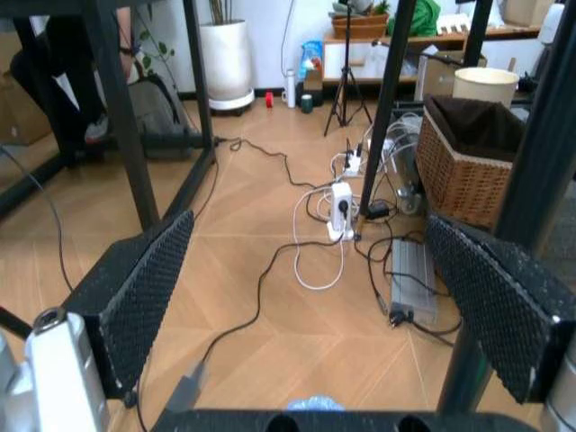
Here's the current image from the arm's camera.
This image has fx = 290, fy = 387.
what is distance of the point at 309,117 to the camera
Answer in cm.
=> 216.0 cm.
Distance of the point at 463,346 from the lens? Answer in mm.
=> 368 mm.
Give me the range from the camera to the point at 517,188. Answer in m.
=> 0.278 m.
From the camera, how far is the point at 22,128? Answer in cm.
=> 202.2 cm.
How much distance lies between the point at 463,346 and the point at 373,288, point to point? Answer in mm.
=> 632 mm.
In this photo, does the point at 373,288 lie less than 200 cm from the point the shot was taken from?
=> Yes.
